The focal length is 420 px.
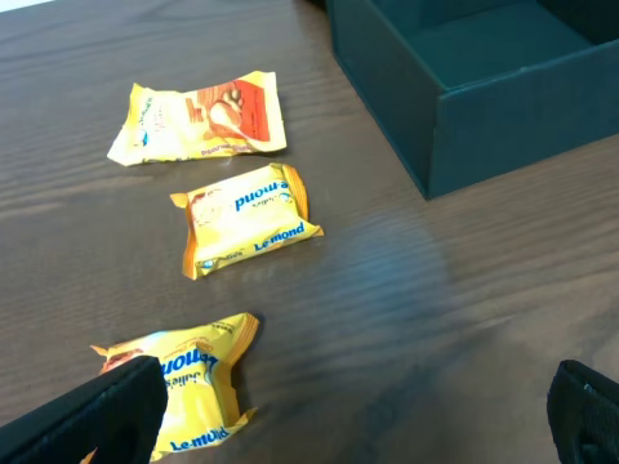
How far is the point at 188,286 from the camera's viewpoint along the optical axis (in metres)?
0.247

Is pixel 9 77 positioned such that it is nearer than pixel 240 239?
No

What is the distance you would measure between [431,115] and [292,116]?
0.457 feet

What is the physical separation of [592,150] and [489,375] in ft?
0.569

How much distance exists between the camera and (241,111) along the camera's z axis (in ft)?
0.942

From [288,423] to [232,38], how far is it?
35.3 cm

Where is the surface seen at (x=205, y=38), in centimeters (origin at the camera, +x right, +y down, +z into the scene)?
(-9.9, -18.7, 41.5)

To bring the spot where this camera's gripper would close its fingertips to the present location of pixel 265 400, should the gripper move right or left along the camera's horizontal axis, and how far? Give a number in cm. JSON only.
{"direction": "left", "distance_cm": 3.0}

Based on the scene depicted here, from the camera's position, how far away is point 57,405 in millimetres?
74

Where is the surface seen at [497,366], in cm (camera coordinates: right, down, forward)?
(9.0, 6.4, 19.1)

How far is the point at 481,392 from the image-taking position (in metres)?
0.185

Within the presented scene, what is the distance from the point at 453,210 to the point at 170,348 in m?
0.172

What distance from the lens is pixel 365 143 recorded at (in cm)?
29.4

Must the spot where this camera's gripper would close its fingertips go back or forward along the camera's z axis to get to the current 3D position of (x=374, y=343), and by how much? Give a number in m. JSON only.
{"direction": "forward", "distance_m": 0.114}

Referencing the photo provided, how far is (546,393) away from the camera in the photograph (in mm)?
180

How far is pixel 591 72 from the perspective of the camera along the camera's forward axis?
8.15 inches

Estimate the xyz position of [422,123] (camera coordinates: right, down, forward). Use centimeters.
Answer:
(6.2, -6.0, 22.4)

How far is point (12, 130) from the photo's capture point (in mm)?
368

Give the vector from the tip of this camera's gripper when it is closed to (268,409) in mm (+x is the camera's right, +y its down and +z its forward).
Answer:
(-28, 49, 104)

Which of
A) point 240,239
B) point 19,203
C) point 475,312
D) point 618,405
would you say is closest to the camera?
point 618,405

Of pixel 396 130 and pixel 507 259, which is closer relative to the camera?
pixel 507 259

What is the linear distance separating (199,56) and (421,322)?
32.2cm

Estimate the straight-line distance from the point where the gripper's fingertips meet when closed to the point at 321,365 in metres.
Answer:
0.117

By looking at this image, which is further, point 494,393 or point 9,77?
point 9,77

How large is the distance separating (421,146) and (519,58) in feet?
0.534

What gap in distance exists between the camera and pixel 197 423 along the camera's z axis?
18.4cm

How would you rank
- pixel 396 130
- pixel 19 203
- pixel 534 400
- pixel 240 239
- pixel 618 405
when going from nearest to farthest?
pixel 618 405, pixel 534 400, pixel 240 239, pixel 396 130, pixel 19 203
